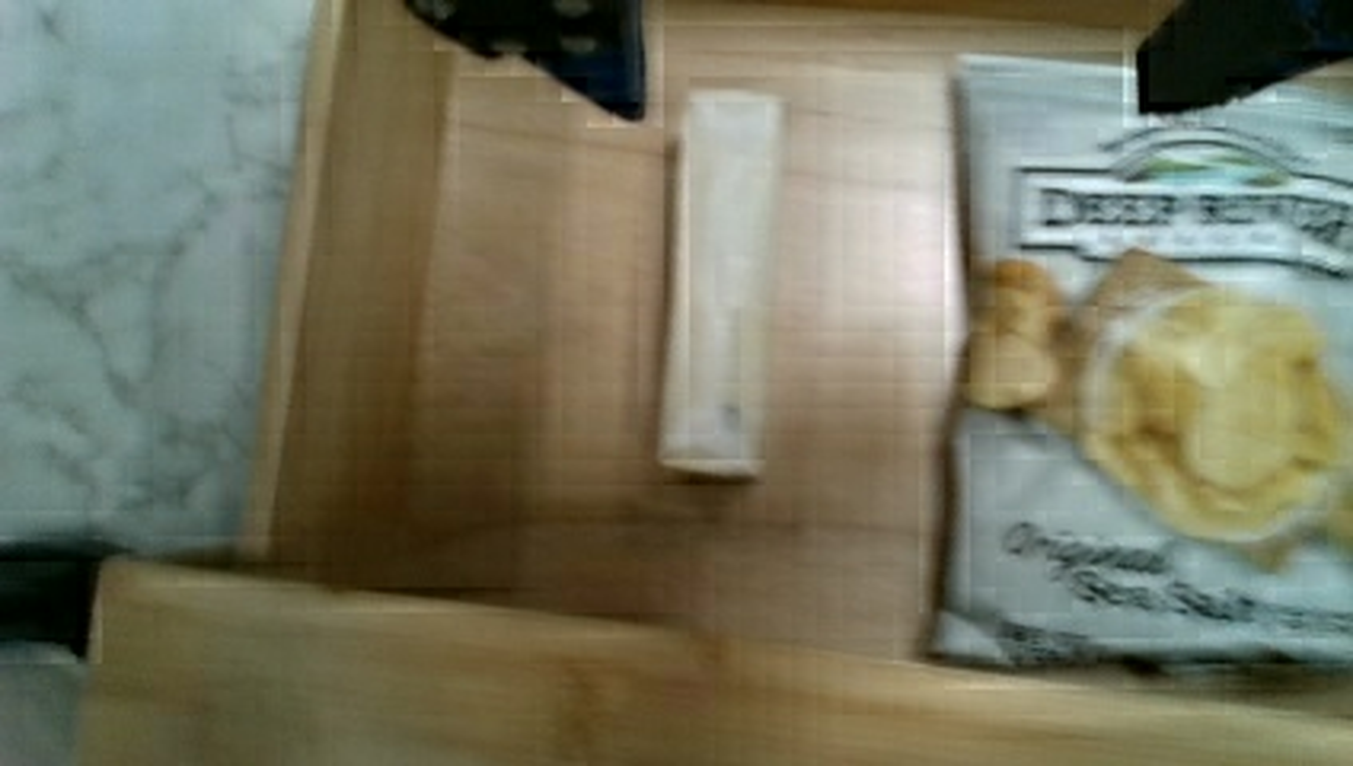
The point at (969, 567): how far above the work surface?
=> It's 4.9 cm up.
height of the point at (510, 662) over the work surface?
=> It's 13.0 cm up.
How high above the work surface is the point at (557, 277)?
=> It's 2.7 cm up.
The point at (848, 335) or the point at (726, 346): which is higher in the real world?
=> It's the point at (726, 346).
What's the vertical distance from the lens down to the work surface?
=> The camera is at 35.1 cm.
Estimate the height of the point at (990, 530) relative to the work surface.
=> It's 5.2 cm up.
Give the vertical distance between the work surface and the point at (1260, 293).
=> Its height is 6.4 cm.
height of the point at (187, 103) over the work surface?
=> Its height is 0.0 cm.
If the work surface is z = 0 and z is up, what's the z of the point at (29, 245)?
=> Its height is 0.0 cm.
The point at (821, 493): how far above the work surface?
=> Its height is 2.7 cm.
